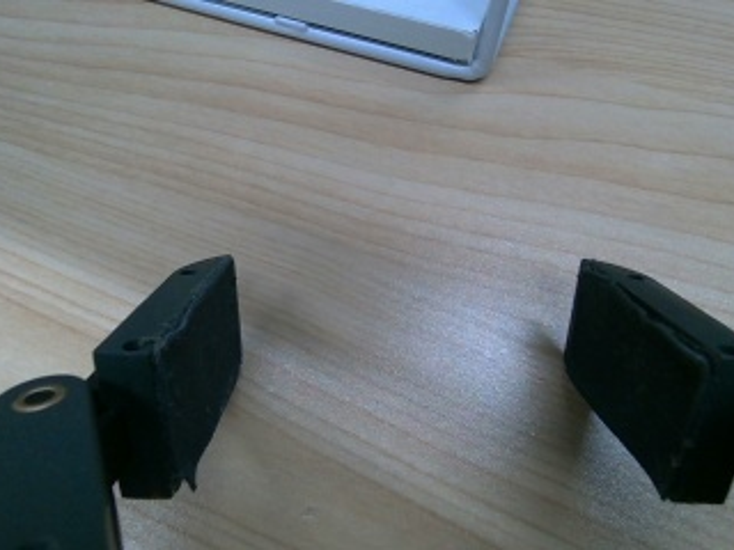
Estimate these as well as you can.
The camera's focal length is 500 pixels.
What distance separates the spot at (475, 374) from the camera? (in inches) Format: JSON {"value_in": 4.1}
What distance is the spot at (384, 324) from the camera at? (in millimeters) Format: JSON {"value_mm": 109}
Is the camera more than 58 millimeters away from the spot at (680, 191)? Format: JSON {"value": true}
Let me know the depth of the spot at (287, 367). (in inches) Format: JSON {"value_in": 4.1}
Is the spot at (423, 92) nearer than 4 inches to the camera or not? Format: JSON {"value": false}
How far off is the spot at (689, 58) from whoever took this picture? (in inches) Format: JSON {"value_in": 5.9}
